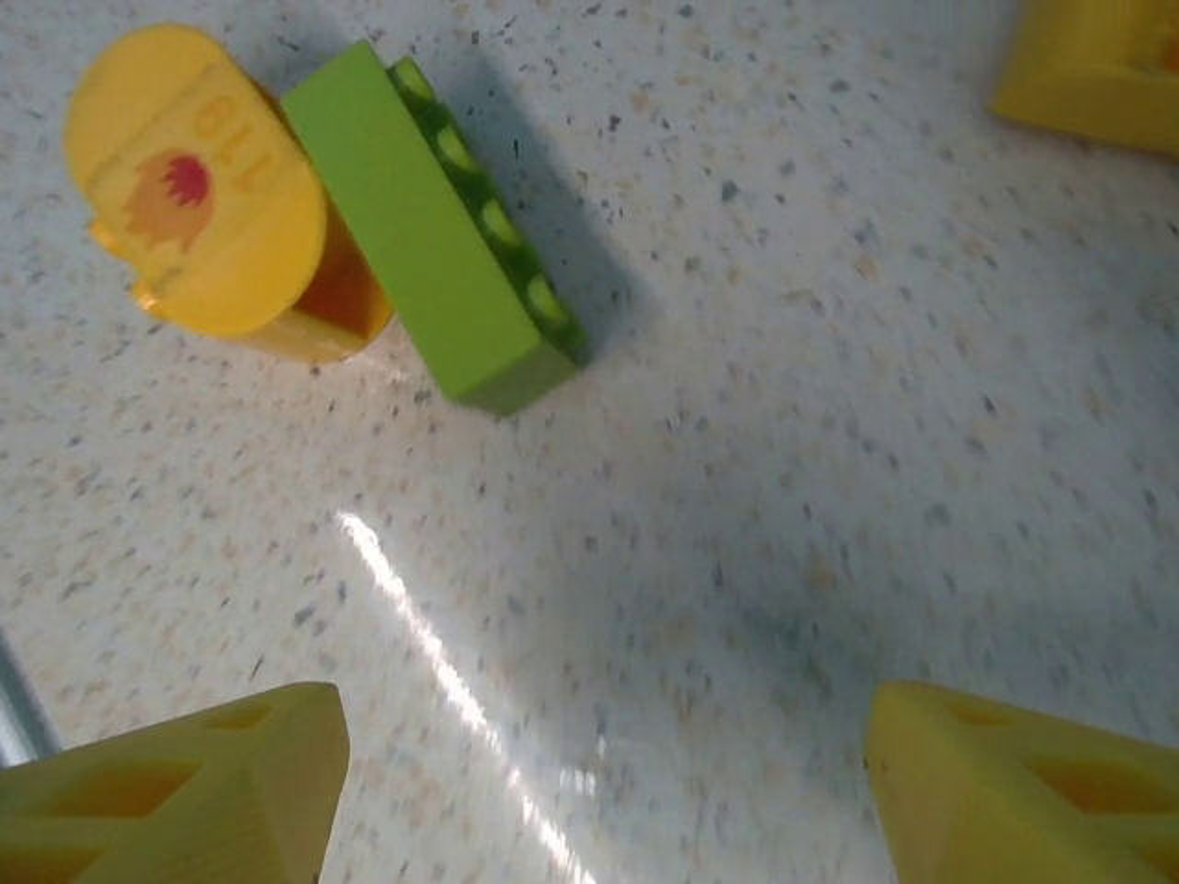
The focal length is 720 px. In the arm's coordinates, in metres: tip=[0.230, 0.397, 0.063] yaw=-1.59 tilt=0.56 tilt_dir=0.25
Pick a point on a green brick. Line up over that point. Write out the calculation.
Green brick: at (433, 231)
Spot straight below the gripper: (642, 647)
Gap right in the image ≈ -0.030 m
Gap up in the image ≈ 0.072 m
Image right, in the arm's axes = (cos(yaw), sin(yaw)) = (cos(-1.59), sin(-1.59)) = (-0.019, -1.000)
Image up, in the arm's axes = (-sin(yaw), cos(yaw)) = (1.000, -0.019)
Move = gap right * image right + gap up * image up = -0.030 * (-0.019, -1.000) + 0.072 * (1.000, -0.019) = (0.073, 0.029) m
New position = tip + move = (0.230, 0.397) + (0.073, 0.029) = (0.303, 0.426) m
Distance to move = sqrt(0.073^2 + 0.029^2) = 0.079 m
Lined up to begin with (within 0.02 m)? 0.079 >= 0.02, so no
